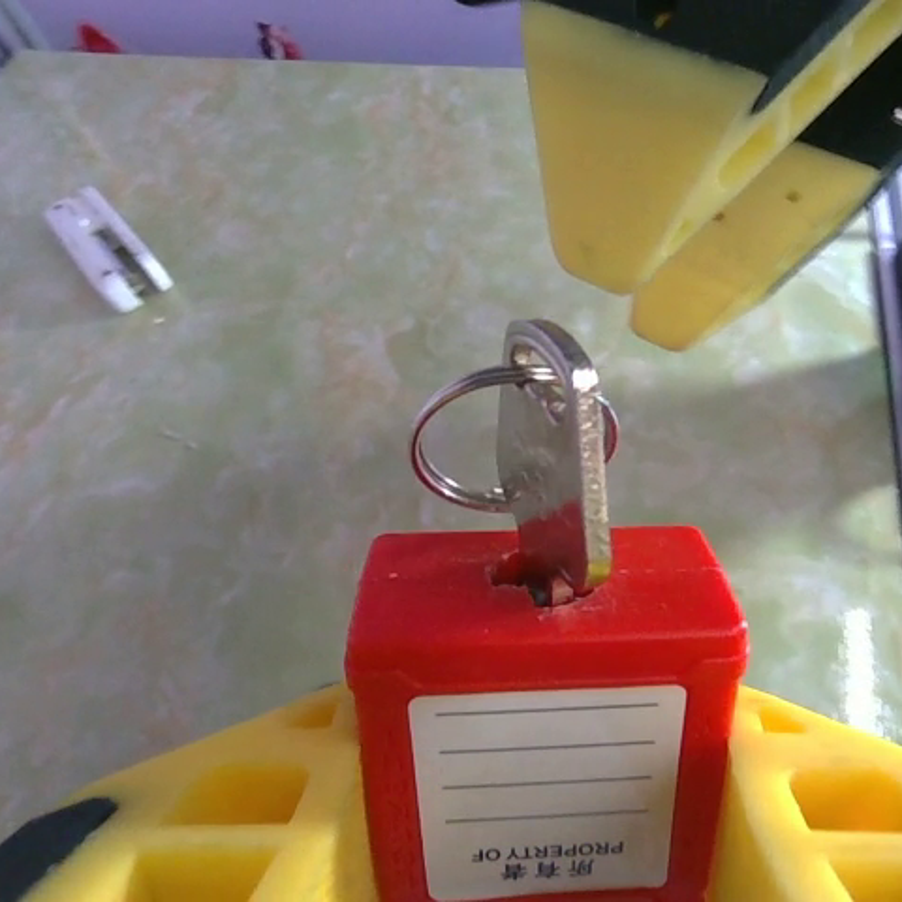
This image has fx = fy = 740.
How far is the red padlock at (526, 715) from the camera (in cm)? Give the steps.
True size: about 3.6 cm
Opposite edges: (357, 715), (730, 715)
Size in pixels = 730 - 357 = 373 px
Depth = focal length * true size / size in pixels = 740 * 3.6 / 373 = 7.1 cm
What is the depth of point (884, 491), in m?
0.386
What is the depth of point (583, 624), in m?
0.069
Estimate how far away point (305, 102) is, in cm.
58.0
